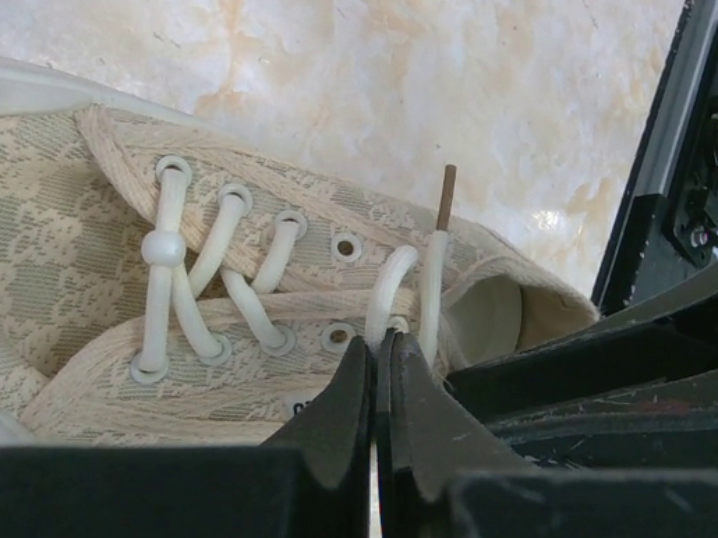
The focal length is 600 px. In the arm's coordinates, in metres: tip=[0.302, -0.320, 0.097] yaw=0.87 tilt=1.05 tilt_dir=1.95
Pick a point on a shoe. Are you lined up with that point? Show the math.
Shoe: at (25, 211)
Where the gripper would land if lowered straight down: (237, 325)
Error right in the image ≈ -0.073 m
Error up in the image ≈ 0.032 m
Image right, in the arm's axes = (cos(yaw), sin(yaw)) = (cos(0.87), sin(0.87)) = (0.645, 0.764)
Image up, in the arm's axes = (-sin(yaw), cos(yaw)) = (-0.764, 0.645)
Move = error right · image right + error up · image up = -0.073 · (0.645, 0.764) + 0.032 · (-0.764, 0.645) = (-0.072, -0.035) m
New position = tip + move = (0.302, -0.320) + (-0.072, -0.035) = (0.230, -0.355) m
Distance to move = √((-0.072)² + (-0.035)²) = 0.080 m
Lined up (within 0.02 m)? 0.080 ≥ 0.02, so no
